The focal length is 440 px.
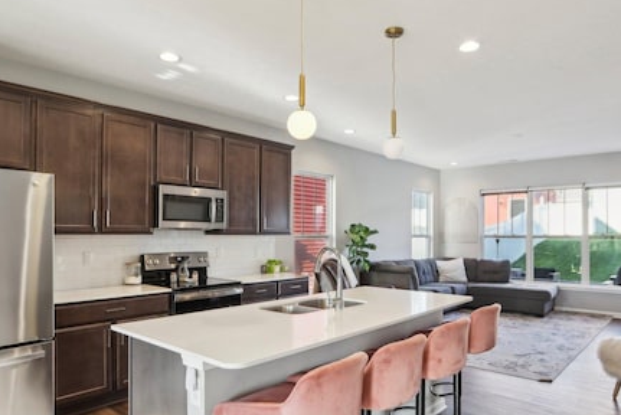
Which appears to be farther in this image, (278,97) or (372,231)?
(372,231)

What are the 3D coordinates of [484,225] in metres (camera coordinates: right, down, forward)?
(3.52, 0.37, 8.78)

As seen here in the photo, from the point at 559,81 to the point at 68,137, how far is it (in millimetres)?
4215

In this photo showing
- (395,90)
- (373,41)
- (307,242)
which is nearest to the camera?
(373,41)

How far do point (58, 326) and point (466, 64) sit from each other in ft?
12.1

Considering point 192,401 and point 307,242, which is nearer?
point 192,401

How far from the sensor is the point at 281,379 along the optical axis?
2.18 meters

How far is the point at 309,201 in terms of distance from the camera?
6187mm

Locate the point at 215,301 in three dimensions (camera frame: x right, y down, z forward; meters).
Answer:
(-0.92, 0.91, 4.15)

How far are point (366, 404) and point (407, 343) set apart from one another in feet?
1.14

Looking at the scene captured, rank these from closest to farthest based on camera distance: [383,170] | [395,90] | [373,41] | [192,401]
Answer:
[192,401] < [373,41] < [395,90] < [383,170]

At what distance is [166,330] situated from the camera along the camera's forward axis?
2.10 meters

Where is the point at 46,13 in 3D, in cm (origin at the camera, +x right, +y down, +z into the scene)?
(-163, -119, 275)

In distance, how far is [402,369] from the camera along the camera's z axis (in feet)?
6.91

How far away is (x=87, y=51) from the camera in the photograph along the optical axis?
3.31 m

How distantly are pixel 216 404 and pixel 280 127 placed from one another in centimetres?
428

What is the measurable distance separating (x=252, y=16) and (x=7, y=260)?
2190mm

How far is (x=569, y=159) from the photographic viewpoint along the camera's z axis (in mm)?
7769

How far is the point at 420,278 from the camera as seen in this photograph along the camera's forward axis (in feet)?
24.3

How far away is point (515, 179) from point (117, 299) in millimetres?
7465

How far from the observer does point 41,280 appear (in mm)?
2892

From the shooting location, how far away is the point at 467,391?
3.79 meters

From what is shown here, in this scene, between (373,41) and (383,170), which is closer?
(373,41)
